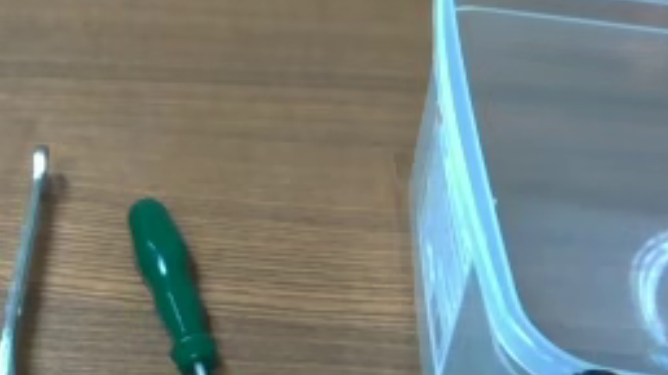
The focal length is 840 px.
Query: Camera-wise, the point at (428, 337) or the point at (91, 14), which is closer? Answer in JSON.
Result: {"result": "point at (428, 337)"}
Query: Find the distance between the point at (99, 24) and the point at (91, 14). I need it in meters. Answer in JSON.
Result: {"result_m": 0.010}
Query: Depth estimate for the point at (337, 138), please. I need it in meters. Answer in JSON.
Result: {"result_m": 0.391}
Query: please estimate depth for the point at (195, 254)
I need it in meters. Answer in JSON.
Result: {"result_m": 0.323}
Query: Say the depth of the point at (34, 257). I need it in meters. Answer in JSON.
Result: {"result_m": 0.306}
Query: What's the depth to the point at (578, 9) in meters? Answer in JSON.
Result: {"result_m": 0.321}
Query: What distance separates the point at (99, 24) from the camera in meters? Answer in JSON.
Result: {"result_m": 0.429}
